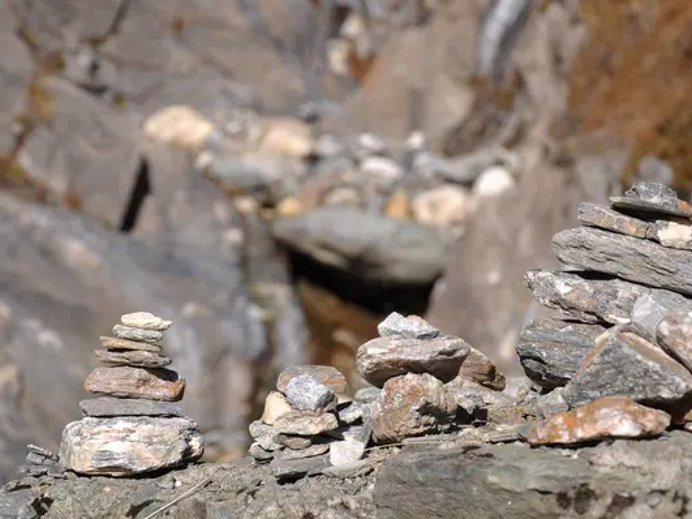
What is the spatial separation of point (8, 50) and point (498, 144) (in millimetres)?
13359

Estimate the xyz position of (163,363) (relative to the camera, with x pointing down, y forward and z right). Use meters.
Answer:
(0.77, 6.43, -1.36)

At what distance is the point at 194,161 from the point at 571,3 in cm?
1112

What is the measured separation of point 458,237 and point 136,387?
1495cm

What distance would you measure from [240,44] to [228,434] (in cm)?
1765

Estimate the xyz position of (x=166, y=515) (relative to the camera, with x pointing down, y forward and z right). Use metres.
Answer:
(1.68, 5.66, -1.18)

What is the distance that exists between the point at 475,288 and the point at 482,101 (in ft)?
30.8

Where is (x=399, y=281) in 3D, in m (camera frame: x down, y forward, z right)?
(0.51, 20.41, 1.27)

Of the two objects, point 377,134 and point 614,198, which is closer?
point 614,198

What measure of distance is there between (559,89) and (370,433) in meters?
16.1

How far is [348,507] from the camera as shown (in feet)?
17.2

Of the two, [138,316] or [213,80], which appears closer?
[138,316]

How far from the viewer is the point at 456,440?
5507mm

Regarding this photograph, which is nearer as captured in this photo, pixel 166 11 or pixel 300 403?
pixel 300 403

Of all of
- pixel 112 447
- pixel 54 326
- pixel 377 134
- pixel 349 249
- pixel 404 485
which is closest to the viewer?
pixel 404 485

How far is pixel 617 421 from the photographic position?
15.1 ft

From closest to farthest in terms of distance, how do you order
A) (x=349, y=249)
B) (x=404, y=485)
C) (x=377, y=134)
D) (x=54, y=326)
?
(x=404, y=485)
(x=54, y=326)
(x=349, y=249)
(x=377, y=134)

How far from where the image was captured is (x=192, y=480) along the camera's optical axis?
602 centimetres

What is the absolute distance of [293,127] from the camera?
27.1 meters

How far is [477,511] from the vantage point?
4.75 meters

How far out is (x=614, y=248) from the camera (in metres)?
5.66

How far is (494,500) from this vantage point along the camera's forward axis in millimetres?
4690

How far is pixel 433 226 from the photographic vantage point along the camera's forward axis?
21267 mm
